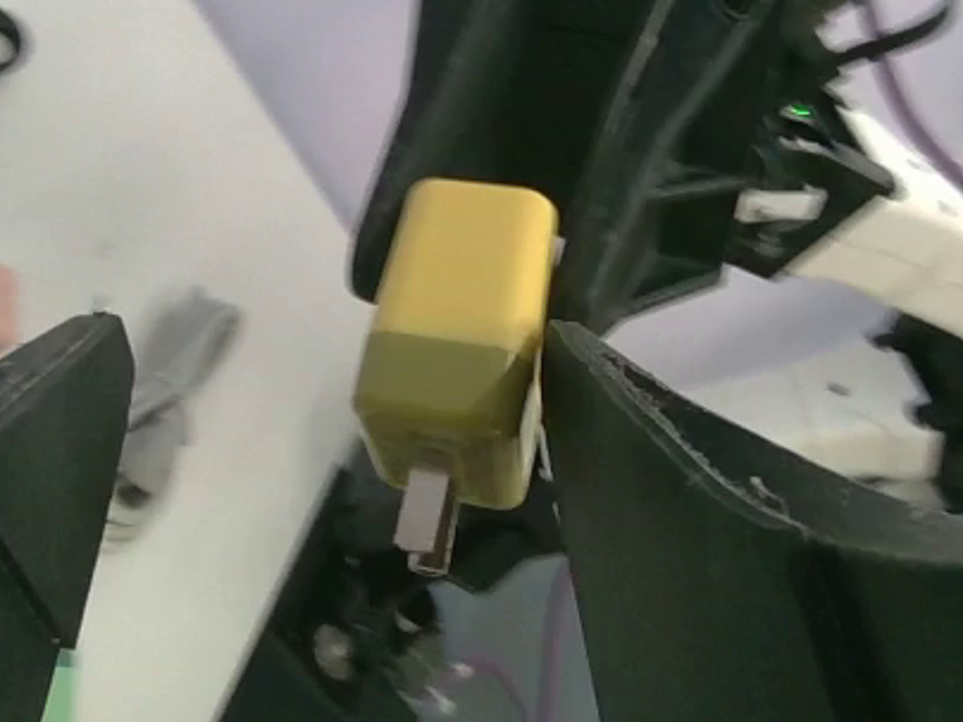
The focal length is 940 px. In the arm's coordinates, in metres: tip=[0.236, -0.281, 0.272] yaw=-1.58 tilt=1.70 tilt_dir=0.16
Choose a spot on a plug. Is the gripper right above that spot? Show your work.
Plug: at (456, 339)
Going straight down, the gripper lands: left of the image
Error right in the image ≈ 0.007 m
Error up in the image ≈ -0.007 m
Image right, in the arm's axes = (cos(yaw), sin(yaw)) = (cos(-1.58), sin(-1.58)) = (-0.009, -1.000)
Image up, in the arm's axes = (-sin(yaw), cos(yaw)) = (1.000, -0.009)
Move = error right · image right + error up · image up = 0.007 · (-0.009, -1.000) + (-0.007) · (1.000, -0.009) = (-0.007, -0.007) m
Target = tip + move = (0.236, -0.281) + (-0.007, -0.007) = (0.229, -0.288) m
Distance to move = √((-0.007)² + (-0.007)²) = 0.010 m
Lined up (within 0.02 m)? 0.010 < 0.02, so yes
